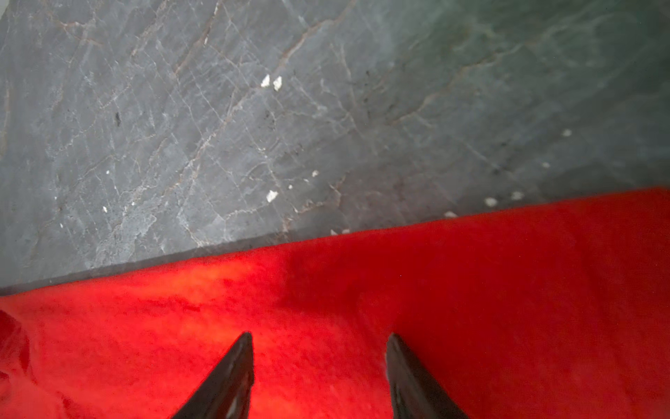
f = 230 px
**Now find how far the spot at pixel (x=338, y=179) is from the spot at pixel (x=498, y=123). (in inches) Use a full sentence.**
The distance separating the spot at pixel (x=498, y=123) and the spot at pixel (x=338, y=179) is roughly 2.4 inches.

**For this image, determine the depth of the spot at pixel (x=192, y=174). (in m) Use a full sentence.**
In camera coordinates, the spot at pixel (x=192, y=174) has a depth of 0.141 metres.

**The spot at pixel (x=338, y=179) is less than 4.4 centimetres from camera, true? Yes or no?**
No.

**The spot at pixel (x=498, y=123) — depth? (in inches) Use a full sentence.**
Looking through the camera, the spot at pixel (x=498, y=123) is about 3.2 inches away.

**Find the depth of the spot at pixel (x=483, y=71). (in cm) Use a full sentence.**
In this image, the depth of the spot at pixel (x=483, y=71) is roughly 8.2 centimetres.

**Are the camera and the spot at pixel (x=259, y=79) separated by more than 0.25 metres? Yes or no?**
No.

